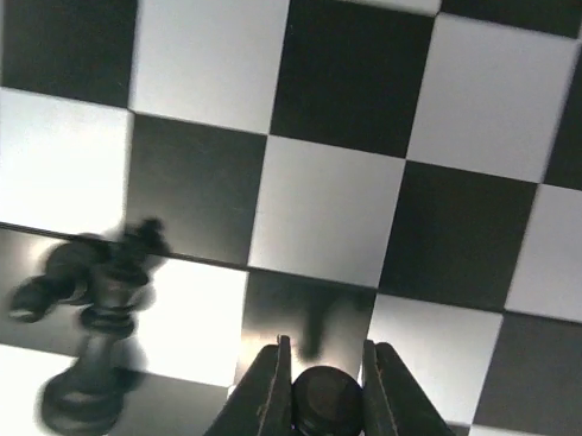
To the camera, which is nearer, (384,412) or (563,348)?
(384,412)

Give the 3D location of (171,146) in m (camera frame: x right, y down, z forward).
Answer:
(-0.027, -0.016, 0.107)

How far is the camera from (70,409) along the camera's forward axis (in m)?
0.105

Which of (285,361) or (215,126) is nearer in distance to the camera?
(285,361)

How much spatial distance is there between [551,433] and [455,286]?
0.161 feet

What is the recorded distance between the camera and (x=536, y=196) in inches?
4.09

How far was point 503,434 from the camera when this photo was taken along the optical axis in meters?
0.119

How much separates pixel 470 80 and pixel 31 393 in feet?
0.440

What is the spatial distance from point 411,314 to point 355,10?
71 mm

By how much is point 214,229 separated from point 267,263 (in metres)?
0.015

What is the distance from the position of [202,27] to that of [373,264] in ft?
0.215

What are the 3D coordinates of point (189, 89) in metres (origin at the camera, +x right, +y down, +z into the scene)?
(-0.022, -0.029, 0.103)

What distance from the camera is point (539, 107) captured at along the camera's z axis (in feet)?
0.325

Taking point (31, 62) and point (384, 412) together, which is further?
point (31, 62)

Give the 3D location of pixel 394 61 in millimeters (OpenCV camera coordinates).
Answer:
(23, -34, 99)

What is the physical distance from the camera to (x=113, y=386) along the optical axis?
0.367ft

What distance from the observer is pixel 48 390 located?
108 mm

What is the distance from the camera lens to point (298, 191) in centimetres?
10.7

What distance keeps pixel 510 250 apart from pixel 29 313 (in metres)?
0.105

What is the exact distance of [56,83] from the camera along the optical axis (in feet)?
0.346

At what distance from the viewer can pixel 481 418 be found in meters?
0.118
